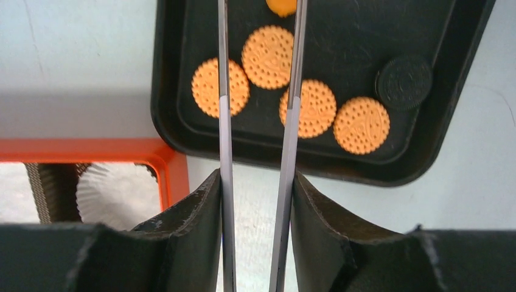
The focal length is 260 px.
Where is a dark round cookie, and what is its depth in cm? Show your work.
Pixel: (403, 78)
Opposite edges: (383, 103), (426, 61)
Size in pixels = sqrt((426 - 383)^2 + (103 - 61)^2) = 60 px
True size: about 4.6 cm
Depth = focal length * true size / size in pixels = 260 * 4.6 / 60 = 19.9 cm
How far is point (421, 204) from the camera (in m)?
0.256
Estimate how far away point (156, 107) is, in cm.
20.9
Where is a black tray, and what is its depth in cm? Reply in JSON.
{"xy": [362, 31], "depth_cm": 21.4}
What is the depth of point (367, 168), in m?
0.235
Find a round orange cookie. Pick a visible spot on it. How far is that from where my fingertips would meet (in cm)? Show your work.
Where the fingertips would meet: pixel (257, 175), depth: about 14.9 cm
Round orange cookie: pixel (362, 121), depth: about 22.3 cm
Ahead = object depth - fingertip depth = 22.3 - 14.9 = 7.4 cm
Right of the fingertips: about 8.9 cm
Down from the fingertips: about -3.7 cm
Total distance = sqrt(ahead^2 + right^2 + down^2) = sqrt(7.4^2 + 8.9^2 + (-3.7)^2) = 12.2 cm
